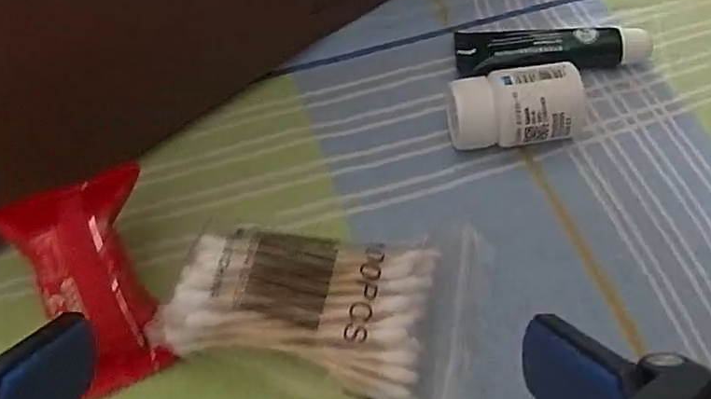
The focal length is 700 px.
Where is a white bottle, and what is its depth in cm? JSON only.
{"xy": [516, 116], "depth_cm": 23.3}
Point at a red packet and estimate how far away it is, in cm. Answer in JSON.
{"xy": [87, 268], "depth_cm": 19.4}
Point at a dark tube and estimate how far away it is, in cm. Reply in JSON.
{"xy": [549, 47], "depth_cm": 26.6}
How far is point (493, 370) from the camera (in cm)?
19.7
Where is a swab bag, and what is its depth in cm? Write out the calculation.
Pixel: (315, 296)
Opposite edges: (157, 315), (475, 340)
Span in the image = sqrt((475 - 157)^2 + (340 - 315)^2) = 319 px
True span ≈ 9.6 cm
Depth = focal length * true span / span in the image = 700 * 9.6 / 319 = 21.1 cm
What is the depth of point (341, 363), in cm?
19.4
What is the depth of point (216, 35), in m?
0.245
